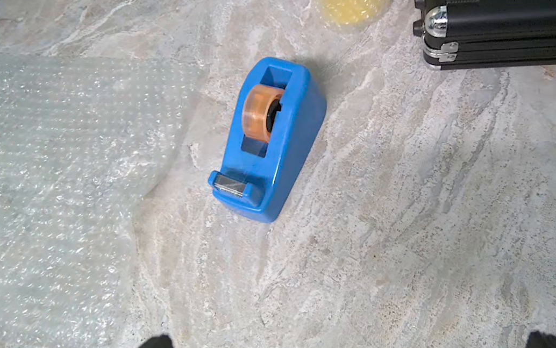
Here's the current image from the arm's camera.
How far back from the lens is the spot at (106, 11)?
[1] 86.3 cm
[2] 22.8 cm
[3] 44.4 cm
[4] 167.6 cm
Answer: 3
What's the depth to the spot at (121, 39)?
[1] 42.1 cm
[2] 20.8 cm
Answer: 1
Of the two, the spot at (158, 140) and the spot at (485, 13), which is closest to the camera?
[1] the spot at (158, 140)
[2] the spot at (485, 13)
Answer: 2
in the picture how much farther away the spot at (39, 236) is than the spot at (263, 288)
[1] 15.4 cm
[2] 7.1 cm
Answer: 2
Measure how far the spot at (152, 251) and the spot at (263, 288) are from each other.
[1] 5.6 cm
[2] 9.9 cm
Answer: 2
